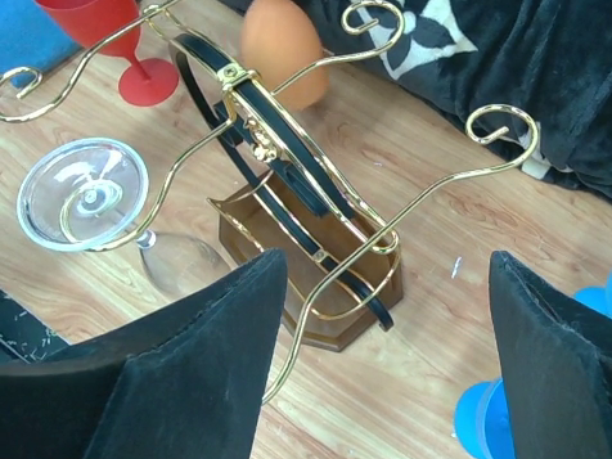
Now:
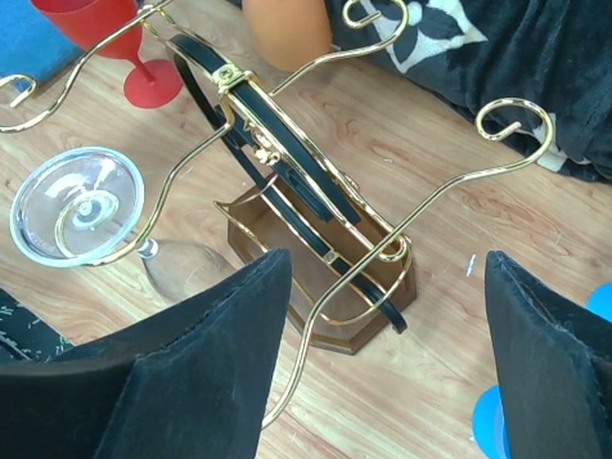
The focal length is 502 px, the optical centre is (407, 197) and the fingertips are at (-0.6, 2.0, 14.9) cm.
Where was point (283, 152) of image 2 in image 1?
[283, 148]
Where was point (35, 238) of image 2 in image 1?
[41, 223]
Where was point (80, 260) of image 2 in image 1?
[83, 245]
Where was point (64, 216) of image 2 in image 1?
[70, 203]
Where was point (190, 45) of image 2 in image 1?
[196, 44]
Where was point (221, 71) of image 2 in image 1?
[226, 69]
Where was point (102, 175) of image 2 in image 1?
[109, 165]
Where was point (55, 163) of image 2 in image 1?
[63, 152]
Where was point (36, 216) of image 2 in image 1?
[42, 202]
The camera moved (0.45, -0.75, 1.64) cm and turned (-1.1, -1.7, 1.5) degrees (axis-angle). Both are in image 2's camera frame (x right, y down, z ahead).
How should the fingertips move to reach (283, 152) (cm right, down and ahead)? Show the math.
Same point in image 1: (283, 148)
Lens distortion: small
Without the rotation = (283, 148) rotated by (1.1, 1.7, -1.5) degrees = (297, 142)
Shift in x = 297 − 283 = 14 px
Pixels from centre = 297 − 407 = -110 px
Depth = (focal length × move right − pixels from centre × move ahead) / shift = (502 × 0.45 − (-110) × 1.64) / 14 = (225.9 − (-180.4)) / 14 = 406.3 / 14 = 29.0 cm
Right of the camera = (x − centre x) × depth / focal length = (283 − 407) × 29.0 / 502 = -7.2 cm
Down from the camera = (y − centre y) × depth / focal length = (152 − 197) × 29.0 / 502 = -2.6 cm
From the fingertips = (right, down, depth) − fingertips = (-7.2, -2.6, 29.0) − (-0.6, 2.0, 14.9) = (-6.6, -4.6, 14.1) cm
Between the fingers? no
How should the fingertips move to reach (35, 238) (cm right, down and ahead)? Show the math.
Same point in image 1: (41, 223)
Lens distortion: small
Without the rotation = (41, 223) rotated by (1.1, 1.7, -1.5) degrees = (64, 222)
Shift in x = 64 − 35 = 29 px
Pixels from centre = 64 − 407 = -343 px
Depth = (focal length × move right − pixels from centre × move ahead) / shift = (502 × 0.45 − (-343) × 1.64) / 29 = (225.9 − (-562.52)) / 29 = 788.42 / 29 = 27.2 cm
Right of the camera ≈ -20.5 cm
Down from the camera ≈ 2.3 cm
From the fingertips = (right, down, depth) − fingertips = (-20.5, 2.3, 27.2) − (-0.6, 2.0, 14.9) = (-19.9, 0.3, 12.3) cm
Between the fingers? no
